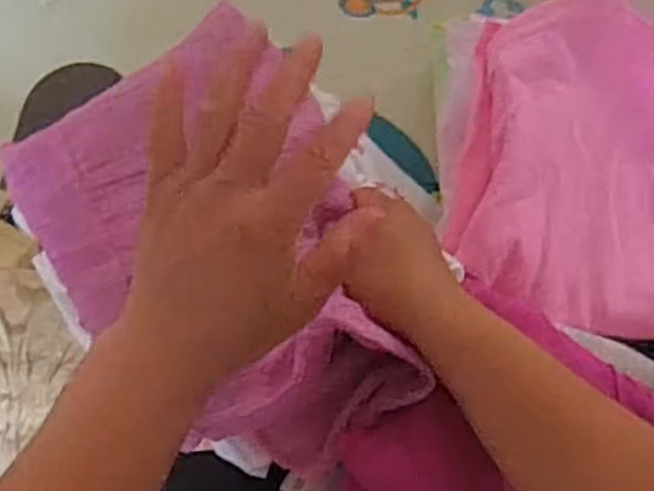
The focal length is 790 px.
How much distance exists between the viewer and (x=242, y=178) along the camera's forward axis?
35.2 centimetres

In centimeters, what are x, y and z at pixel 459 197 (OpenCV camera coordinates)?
(8.8, -3.2, 51.8)

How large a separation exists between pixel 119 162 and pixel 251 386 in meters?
0.143

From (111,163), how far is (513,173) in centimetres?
24.5

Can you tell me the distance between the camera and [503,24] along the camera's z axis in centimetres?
51.6

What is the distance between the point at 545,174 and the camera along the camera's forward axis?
50.2 centimetres

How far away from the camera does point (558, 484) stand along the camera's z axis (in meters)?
0.365

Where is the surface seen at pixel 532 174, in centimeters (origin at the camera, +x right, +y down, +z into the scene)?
(13.2, -4.6, 50.0)

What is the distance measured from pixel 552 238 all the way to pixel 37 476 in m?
0.328

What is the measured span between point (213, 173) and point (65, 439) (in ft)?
0.429

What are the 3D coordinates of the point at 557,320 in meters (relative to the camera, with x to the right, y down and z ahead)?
(0.146, 0.047, 0.496)

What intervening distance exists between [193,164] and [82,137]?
112mm

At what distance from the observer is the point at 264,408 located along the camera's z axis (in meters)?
0.428

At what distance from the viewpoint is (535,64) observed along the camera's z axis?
50.2 cm

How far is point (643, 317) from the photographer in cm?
49.4

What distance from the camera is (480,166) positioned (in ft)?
1.658

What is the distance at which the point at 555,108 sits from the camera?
0.503 metres
